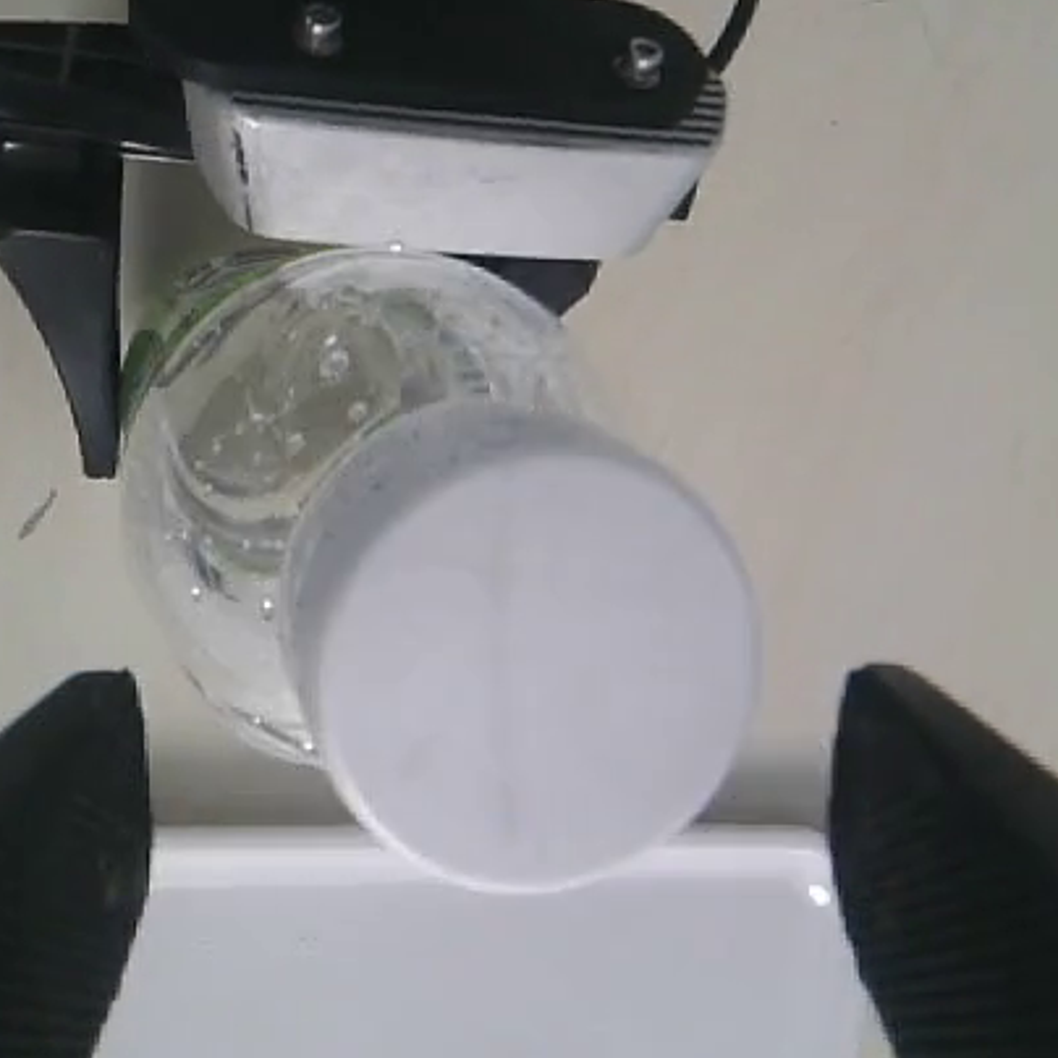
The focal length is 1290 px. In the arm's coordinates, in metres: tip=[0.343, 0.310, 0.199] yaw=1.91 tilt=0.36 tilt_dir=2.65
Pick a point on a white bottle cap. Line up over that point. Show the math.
White bottle cap: pixel (522, 619)
Spot straight below the gripper: (496, 767)
Offset right in the image ≈ -0.001 m
Offset up in the image ≈ 0.017 m
Image right, in the arm's axes = (cos(yaw), sin(yaw)) = (cos(1.91), sin(1.91)) = (-0.333, 0.943)
Image up, in the arm's axes = (-sin(yaw), cos(yaw)) = (-0.943, -0.333)
Move = offset right · image right + offset up · image up = -0.001 · (-0.333, 0.943) + 0.017 · (-0.943, -0.333) = (-0.016, -0.007) m
New position = tip + move = (0.343, 0.310) + (-0.016, -0.007) = (0.327, 0.303) m
Length of the move = √((-0.016)² + (-0.007)²) = 0.017 m
Lined up already (within 0.02 m)? 0.017 < 0.02, so yes
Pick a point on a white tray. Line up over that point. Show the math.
White tray: pixel (302, 959)
Spot straight below the gripper: (496, 767)
Offset right in the image ≈ 0.017 m (measured parallel to the ground, though from here the point appears left of the landing spot)
Offset up in the image ≈ -0.140 m
Image right, in the arm's axes = (cos(yaw), sin(yaw)) = (cos(1.91), sin(1.91)) = (-0.333, 0.943)
Image up, in the arm's axes = (-sin(yaw), cos(yaw)) = (-0.943, -0.333)
Move = offset right · image right + offset up · image up = 0.017 · (-0.333, 0.943) + (-0.140) · (-0.943, -0.333) = (0.126, 0.063) m
New position = tip + move = (0.343, 0.310) + (0.126, 0.063) = (0.469, 0.373) m
Length of the move = √(0.126² + 0.063²) = 0.141 m
Lined up already (within 0.02 m)? 0.141 ≥ 0.02, so no
